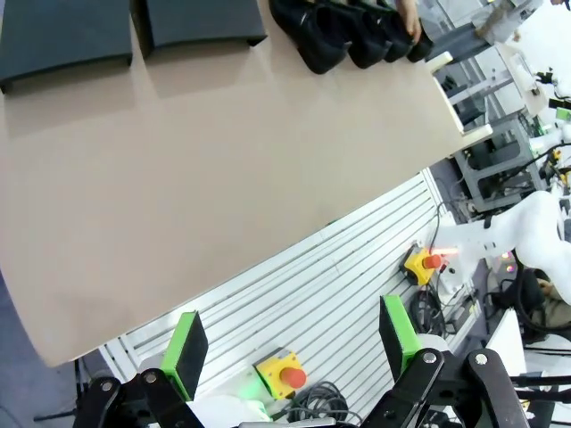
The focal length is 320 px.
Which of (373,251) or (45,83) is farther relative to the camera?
(373,251)

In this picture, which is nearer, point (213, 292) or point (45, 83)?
point (45, 83)

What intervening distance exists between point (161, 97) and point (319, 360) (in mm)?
623

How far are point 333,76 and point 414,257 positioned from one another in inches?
20.35

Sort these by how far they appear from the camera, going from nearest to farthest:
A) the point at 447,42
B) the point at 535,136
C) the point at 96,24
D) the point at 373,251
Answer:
the point at 96,24, the point at 373,251, the point at 535,136, the point at 447,42

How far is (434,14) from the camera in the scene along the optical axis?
3173mm

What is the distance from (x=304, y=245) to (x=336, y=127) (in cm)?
26.7

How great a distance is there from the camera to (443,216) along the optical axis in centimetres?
100.9

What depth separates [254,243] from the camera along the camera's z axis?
1.678 feet

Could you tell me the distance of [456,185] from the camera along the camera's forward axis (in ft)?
8.547

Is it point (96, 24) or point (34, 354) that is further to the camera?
point (34, 354)

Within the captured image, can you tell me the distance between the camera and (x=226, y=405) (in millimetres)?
520

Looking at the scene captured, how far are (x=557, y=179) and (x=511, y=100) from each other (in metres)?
1.473

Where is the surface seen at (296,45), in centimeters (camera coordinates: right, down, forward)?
(2.4, -38.4, 64.5)

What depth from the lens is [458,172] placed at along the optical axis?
269.9cm

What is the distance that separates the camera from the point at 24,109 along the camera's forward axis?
0.355 m

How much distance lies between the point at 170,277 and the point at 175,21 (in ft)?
1.312

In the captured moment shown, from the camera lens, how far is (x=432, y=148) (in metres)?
0.824

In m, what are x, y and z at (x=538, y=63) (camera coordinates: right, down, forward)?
(2.673, -1.646, 2.378)

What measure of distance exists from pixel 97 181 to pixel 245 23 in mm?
367

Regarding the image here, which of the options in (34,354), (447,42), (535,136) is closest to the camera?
(34,354)

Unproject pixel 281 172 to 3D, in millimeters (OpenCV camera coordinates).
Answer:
(-8, -81, 561)

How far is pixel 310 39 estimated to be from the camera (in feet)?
1.952
